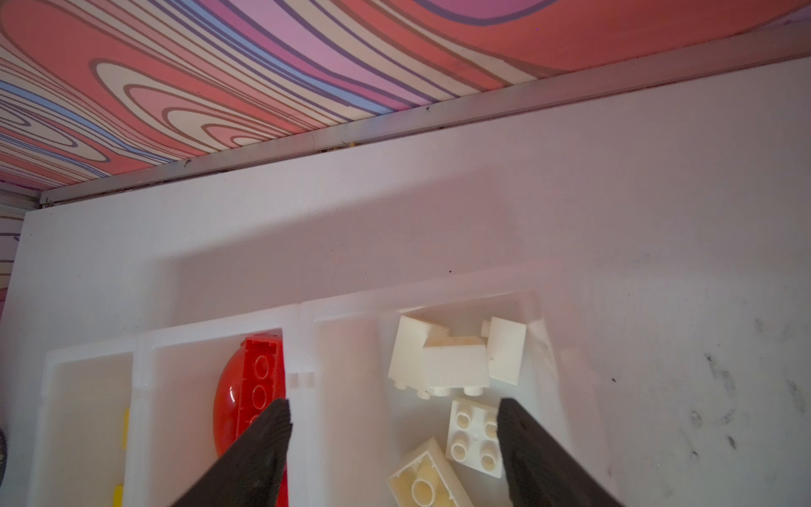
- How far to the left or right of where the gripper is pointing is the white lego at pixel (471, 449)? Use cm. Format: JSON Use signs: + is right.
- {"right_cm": 5.0}
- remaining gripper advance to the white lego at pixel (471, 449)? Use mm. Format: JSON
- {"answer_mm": 39}
